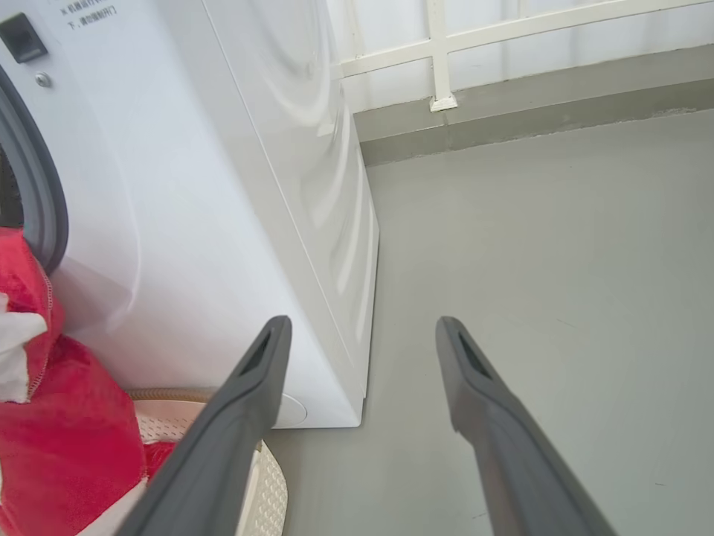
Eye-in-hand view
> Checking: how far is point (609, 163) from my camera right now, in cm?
79 centimetres
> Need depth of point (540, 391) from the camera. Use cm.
45 centimetres
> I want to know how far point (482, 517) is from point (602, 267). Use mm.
426 millimetres
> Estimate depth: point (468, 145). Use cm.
100 centimetres
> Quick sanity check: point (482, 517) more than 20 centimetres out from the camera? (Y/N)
Y
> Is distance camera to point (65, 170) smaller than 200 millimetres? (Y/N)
N
